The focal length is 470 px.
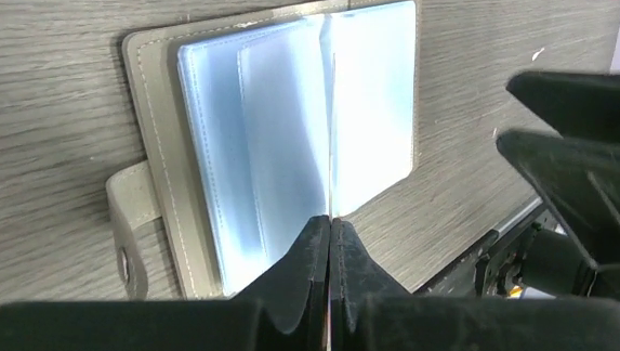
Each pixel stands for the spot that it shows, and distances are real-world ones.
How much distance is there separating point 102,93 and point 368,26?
117 millimetres

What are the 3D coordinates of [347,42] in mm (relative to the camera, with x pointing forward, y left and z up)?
(202, -17, 58)

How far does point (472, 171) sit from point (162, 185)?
25.7cm

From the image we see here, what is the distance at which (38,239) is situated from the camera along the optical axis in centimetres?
14.1

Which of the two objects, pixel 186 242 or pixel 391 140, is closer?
pixel 186 242

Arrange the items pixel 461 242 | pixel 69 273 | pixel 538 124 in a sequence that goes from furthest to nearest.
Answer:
1. pixel 538 124
2. pixel 461 242
3. pixel 69 273

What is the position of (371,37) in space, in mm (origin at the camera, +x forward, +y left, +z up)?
(210, -28, 63)

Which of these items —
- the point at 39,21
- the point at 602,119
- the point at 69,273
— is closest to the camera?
the point at 39,21

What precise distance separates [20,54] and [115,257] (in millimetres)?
70

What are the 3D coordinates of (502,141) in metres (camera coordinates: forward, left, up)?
(0.192, -0.081, 0.014)

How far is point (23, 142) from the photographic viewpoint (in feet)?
0.43

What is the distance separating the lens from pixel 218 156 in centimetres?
16.7

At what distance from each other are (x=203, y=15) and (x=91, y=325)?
143 mm

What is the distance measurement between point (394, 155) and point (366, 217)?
0.04 meters

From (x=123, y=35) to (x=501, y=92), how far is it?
296 millimetres

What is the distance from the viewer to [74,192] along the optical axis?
145 mm

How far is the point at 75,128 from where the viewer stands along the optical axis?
140mm

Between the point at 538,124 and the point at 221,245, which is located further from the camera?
the point at 538,124

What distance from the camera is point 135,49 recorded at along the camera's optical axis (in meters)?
0.14

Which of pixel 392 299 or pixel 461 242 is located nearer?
pixel 392 299

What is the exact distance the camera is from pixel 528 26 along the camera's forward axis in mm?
362

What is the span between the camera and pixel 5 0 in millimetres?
120

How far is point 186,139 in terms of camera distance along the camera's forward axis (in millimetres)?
166
